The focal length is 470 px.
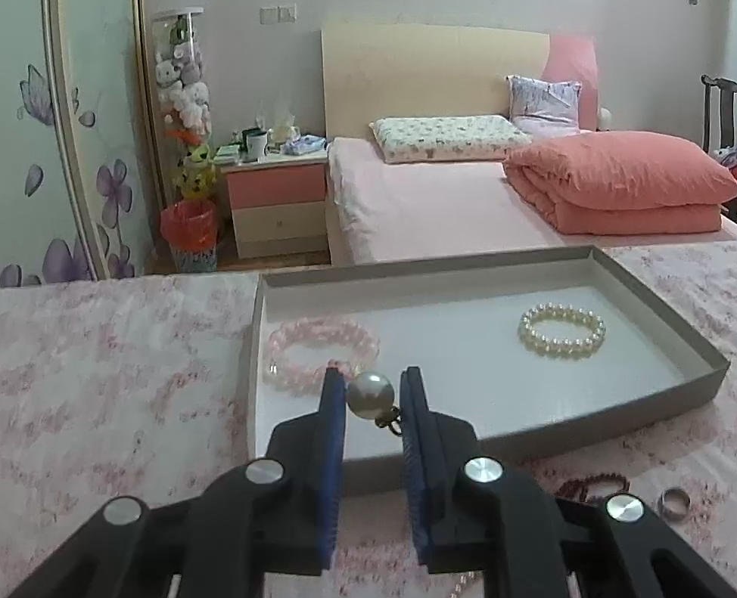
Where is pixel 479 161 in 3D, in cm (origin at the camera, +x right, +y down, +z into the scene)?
(45.7, -56.3, 181.9)

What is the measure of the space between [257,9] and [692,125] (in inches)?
109.00

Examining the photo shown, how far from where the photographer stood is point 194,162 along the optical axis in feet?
6.36

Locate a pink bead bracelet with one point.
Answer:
(321, 354)

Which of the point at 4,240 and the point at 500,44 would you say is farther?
the point at 500,44

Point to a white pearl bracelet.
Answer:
[561, 327]

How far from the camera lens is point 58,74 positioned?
1.11m

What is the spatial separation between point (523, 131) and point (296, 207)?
1105 mm

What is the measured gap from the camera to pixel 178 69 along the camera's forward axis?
1.73m

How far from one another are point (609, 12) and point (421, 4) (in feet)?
3.69

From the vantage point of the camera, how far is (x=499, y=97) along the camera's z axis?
2.12 meters

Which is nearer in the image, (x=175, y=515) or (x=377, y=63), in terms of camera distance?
(x=175, y=515)

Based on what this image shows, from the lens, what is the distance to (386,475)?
23.2cm

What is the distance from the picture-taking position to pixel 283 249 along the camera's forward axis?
82.32 inches

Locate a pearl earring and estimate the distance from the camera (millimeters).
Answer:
[370, 395], 122 millimeters

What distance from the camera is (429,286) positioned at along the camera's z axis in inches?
16.14

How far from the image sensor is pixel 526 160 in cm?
144.6

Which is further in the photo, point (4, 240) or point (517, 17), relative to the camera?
point (517, 17)

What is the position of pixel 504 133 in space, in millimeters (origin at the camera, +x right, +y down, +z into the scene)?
(589, -711, 1861)

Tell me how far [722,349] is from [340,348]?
1.088ft

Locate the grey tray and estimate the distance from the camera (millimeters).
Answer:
(601, 426), 246 millimeters
